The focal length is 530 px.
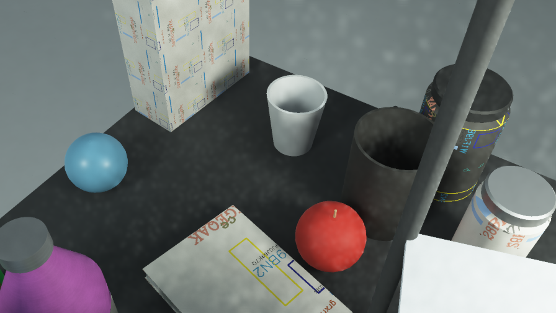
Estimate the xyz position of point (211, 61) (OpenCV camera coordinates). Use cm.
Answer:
(-8.4, -12.0, 67.1)

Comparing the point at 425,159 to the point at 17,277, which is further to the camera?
the point at 17,277

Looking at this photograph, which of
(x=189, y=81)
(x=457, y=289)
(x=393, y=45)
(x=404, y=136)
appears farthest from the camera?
(x=393, y=45)

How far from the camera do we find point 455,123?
0.825 feet

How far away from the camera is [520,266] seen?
31.4 cm

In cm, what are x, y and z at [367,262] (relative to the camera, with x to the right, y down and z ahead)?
(9.4, 11.1, 55.6)

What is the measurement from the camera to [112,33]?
206.0 cm

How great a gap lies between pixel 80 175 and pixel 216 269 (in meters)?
0.178

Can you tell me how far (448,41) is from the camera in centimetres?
211.5

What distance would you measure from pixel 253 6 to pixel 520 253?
75.59 inches

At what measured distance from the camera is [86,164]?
557mm

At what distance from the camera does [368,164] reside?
507 mm

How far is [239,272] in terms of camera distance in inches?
20.52

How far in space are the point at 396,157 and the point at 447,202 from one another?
0.078 m

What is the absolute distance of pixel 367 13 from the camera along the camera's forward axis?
87.64 inches

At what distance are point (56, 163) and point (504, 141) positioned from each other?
141.8 centimetres

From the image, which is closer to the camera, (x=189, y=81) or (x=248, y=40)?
(x=189, y=81)
